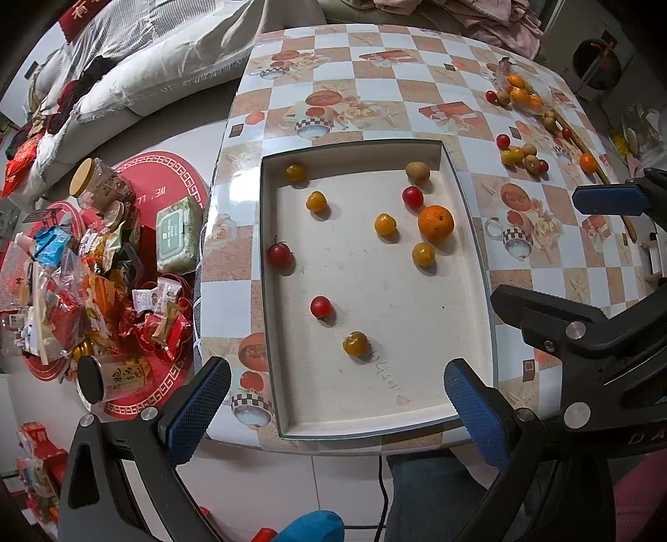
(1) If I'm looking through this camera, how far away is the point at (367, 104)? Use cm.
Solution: Around 29.8 cm.
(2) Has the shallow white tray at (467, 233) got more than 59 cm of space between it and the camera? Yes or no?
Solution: No.
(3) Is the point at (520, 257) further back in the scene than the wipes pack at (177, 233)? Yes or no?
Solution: No.
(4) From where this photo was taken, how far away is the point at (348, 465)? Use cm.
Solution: Around 73.9 cm.
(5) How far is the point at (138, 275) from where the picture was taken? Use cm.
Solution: Around 41.7 cm.
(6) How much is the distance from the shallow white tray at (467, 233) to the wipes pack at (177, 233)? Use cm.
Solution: Around 48.7 cm.
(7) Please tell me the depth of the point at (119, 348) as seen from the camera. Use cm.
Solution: Around 41.2 cm.
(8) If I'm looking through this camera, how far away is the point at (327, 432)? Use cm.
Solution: Around 21.2 cm.
